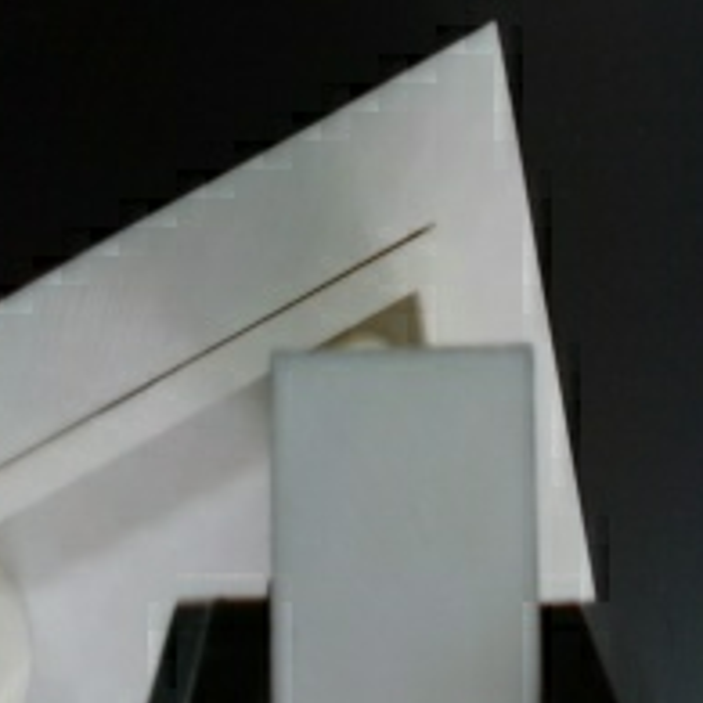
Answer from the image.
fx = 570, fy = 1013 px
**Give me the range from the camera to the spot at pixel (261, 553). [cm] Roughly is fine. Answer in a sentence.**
Seen from the camera, the spot at pixel (261, 553) lies at a depth of 16 cm.

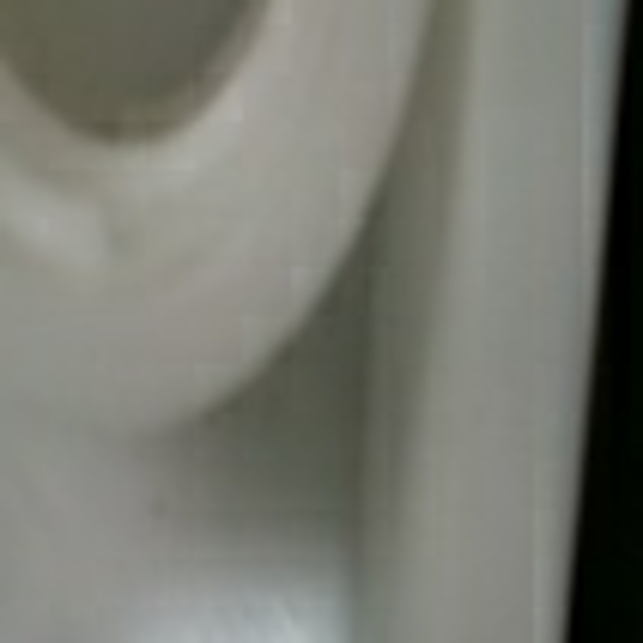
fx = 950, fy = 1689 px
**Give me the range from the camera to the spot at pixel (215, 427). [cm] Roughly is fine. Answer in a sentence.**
Seen from the camera, the spot at pixel (215, 427) lies at a depth of 9 cm.

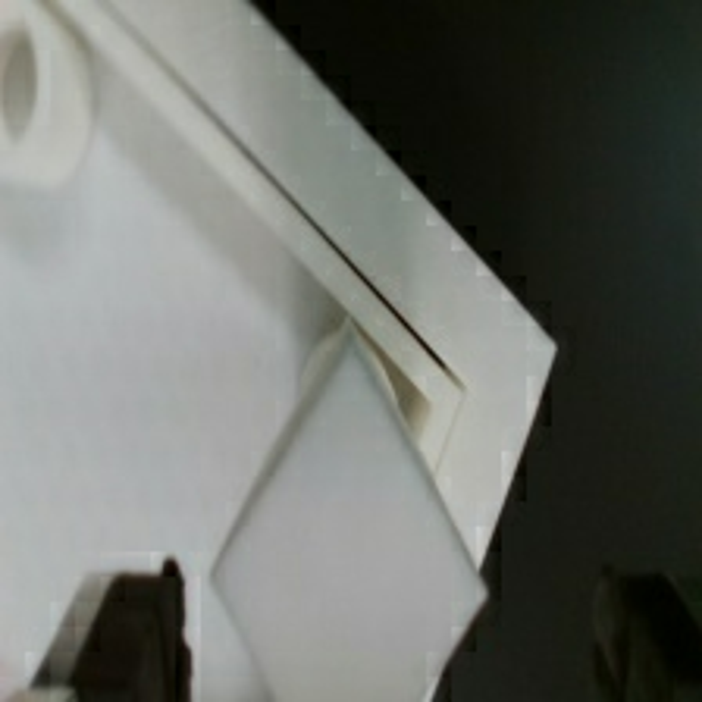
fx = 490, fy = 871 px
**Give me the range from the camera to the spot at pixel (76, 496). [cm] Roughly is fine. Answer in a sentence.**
Seen from the camera, the spot at pixel (76, 496) lies at a depth of 17 cm.

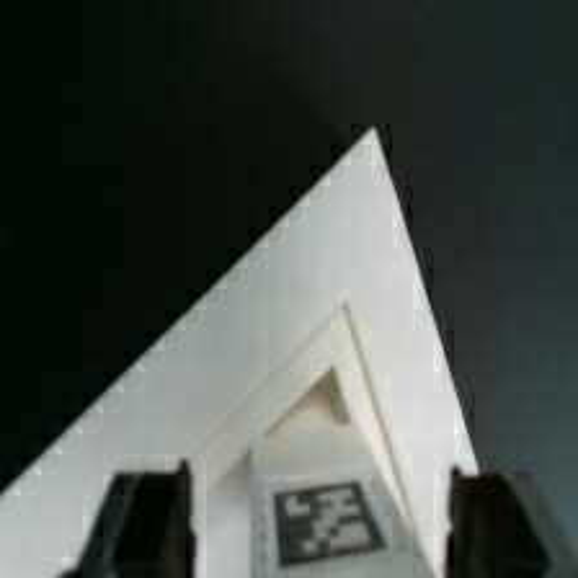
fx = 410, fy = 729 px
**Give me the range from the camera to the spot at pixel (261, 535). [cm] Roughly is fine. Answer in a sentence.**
Seen from the camera, the spot at pixel (261, 535) lies at a depth of 9 cm.

